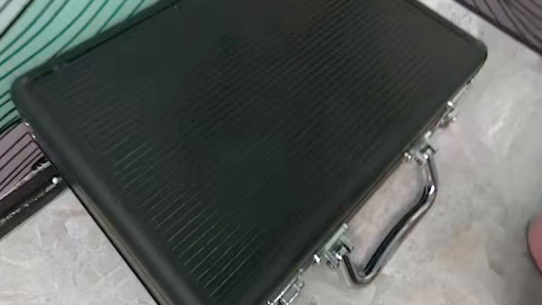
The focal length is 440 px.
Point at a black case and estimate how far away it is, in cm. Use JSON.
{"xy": [225, 122], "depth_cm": 28.8}
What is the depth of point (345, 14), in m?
0.360
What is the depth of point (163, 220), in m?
0.247
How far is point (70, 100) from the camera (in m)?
0.284
